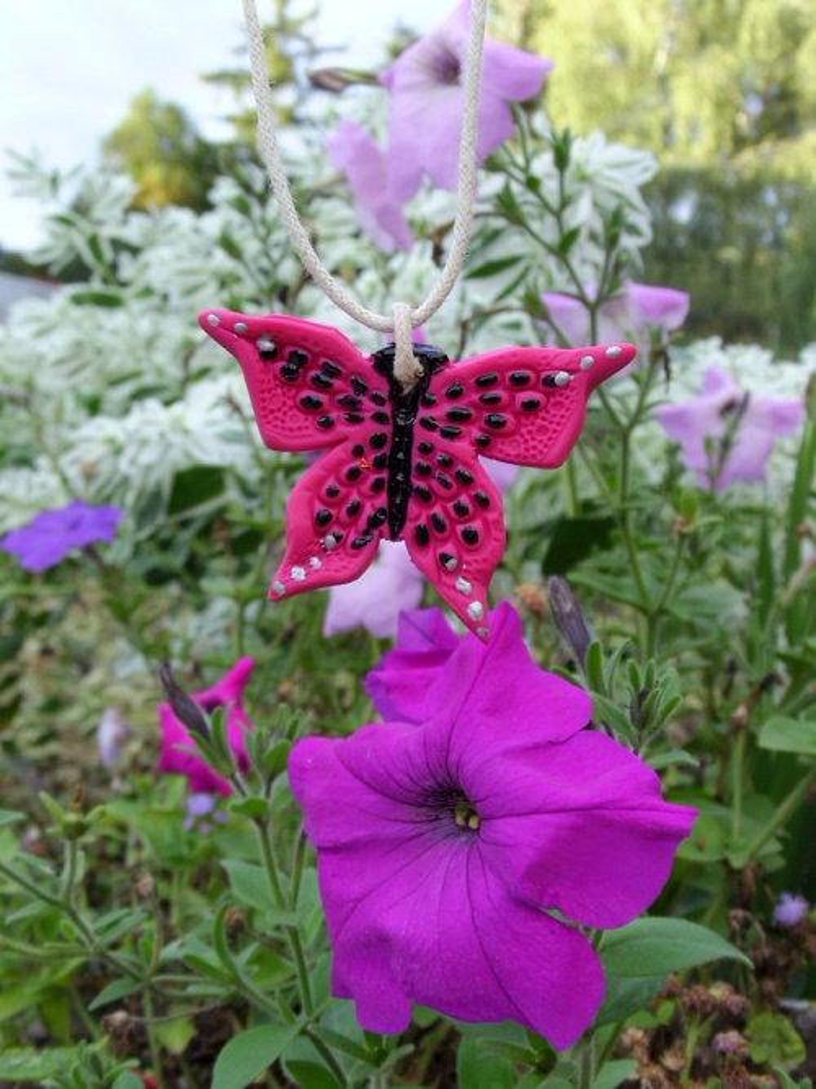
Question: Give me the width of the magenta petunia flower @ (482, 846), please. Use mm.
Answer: 67mm.

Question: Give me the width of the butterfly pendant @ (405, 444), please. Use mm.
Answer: 50mm.

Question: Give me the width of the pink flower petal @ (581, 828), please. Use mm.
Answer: 31mm.

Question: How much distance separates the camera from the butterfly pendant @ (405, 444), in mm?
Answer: 258mm.

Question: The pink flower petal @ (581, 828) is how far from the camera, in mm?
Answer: 231mm.

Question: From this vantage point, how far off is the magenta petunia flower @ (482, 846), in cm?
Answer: 24.3cm.

